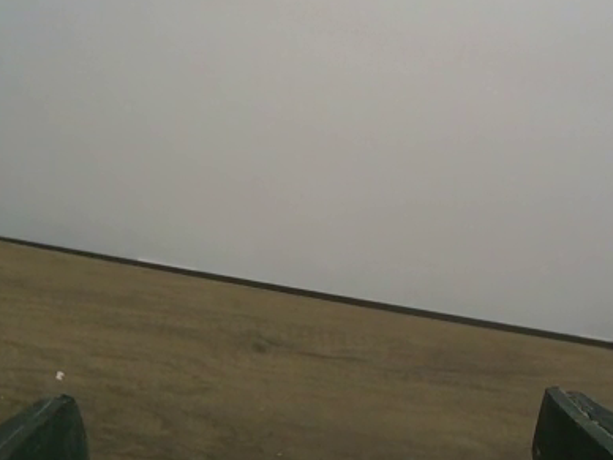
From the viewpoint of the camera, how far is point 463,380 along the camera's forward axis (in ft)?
2.048

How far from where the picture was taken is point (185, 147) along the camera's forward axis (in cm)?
61.6

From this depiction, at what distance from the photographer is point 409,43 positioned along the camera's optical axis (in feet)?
1.892

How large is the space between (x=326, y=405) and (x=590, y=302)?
0.393 m

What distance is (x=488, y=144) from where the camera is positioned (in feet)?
2.085

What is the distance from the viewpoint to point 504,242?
27.55 inches

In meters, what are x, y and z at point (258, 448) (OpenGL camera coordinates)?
(-0.038, -0.170, -0.490)

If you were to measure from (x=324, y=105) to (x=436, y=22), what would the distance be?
0.426ft

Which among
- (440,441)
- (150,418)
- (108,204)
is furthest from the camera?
(108,204)

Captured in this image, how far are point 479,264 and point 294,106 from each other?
0.287 meters

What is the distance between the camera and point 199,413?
0.505 m

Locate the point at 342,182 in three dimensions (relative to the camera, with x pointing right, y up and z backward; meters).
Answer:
(0.037, 0.050, -0.648)

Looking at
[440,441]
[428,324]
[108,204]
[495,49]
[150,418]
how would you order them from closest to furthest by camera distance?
[150,418]
[440,441]
[495,49]
[108,204]
[428,324]

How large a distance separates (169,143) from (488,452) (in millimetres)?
414

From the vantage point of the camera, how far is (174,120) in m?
0.601

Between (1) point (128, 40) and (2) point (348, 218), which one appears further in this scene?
(2) point (348, 218)

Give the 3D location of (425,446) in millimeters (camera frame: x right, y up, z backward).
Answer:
(102, -185, -537)

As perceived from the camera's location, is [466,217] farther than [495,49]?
Yes

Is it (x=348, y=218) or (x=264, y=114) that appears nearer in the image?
(x=264, y=114)

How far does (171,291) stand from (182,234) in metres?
0.071

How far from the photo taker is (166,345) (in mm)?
560

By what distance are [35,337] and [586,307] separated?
618mm

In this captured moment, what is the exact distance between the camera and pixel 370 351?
626 mm
